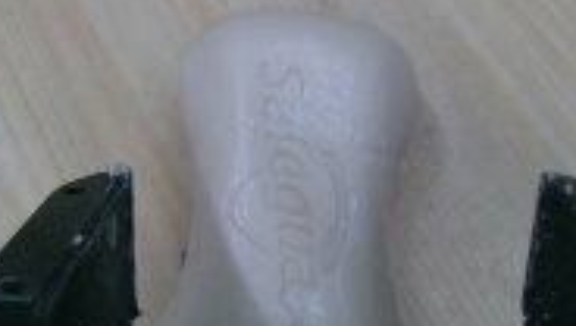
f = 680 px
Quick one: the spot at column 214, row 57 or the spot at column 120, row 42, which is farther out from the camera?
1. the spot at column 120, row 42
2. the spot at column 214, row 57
1. the spot at column 120, row 42
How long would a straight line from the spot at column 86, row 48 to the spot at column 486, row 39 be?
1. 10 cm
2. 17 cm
1. 10 cm
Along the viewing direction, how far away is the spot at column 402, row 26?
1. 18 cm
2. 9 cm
1. 18 cm
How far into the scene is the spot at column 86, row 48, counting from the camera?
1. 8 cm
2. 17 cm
2. 17 cm
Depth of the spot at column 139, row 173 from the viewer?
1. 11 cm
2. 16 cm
2. 16 cm
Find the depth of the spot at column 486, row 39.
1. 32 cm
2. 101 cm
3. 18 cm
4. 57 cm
3. 18 cm
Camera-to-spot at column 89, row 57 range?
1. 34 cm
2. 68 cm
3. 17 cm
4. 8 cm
3. 17 cm
